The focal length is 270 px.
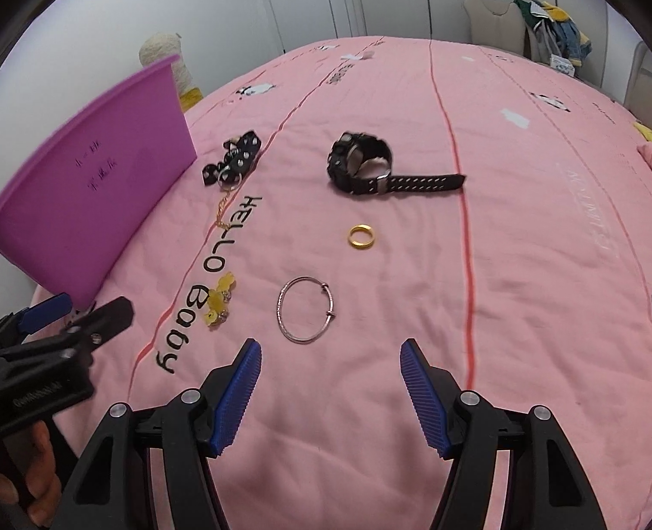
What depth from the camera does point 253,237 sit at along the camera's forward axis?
0.772 feet

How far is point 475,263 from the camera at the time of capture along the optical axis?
0.590 ft

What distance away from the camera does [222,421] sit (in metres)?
0.06

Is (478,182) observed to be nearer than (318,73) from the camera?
Yes

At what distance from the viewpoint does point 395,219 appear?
0.721 feet

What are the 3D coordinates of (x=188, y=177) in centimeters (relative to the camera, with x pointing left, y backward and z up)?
(19.9, -33.2, 13.0)

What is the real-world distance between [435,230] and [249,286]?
0.519 ft

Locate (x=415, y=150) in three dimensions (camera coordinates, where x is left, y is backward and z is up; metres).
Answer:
(-0.104, -0.278, 0.137)

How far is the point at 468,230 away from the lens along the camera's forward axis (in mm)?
200

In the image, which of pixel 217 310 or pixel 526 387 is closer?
pixel 526 387

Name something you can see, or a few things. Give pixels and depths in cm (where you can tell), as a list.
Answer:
- yellow charm (219, 306): 19.2 cm
- thin silver bangle (305, 309)
- black watch (364, 166): 27.1 cm
- cream plush toy (165, 54)
- pink quilted bed (523, 291): 15.7 cm
- small gold ring (360, 236)

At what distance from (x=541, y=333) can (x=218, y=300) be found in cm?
24.4

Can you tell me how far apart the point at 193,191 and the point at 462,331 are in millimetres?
333

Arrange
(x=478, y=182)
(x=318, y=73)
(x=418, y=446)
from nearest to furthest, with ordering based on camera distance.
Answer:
(x=418, y=446) < (x=478, y=182) < (x=318, y=73)

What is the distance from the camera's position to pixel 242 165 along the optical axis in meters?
0.30

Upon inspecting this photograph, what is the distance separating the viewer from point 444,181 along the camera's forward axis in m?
0.22

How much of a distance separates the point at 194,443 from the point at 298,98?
0.53 meters

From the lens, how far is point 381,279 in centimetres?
18.7
